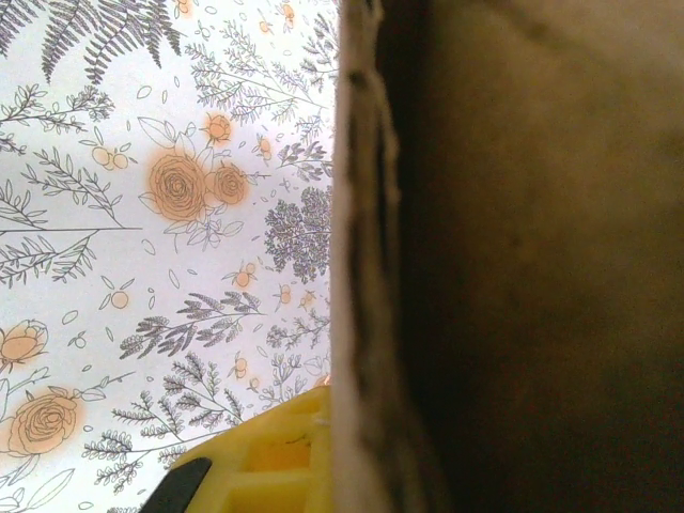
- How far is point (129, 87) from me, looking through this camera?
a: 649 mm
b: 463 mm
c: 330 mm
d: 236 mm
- d
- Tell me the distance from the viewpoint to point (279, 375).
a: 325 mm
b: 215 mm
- a
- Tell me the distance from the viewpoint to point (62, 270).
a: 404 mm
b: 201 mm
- b
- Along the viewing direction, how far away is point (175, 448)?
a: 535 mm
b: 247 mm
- b
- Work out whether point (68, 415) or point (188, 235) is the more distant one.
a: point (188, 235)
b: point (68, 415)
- a
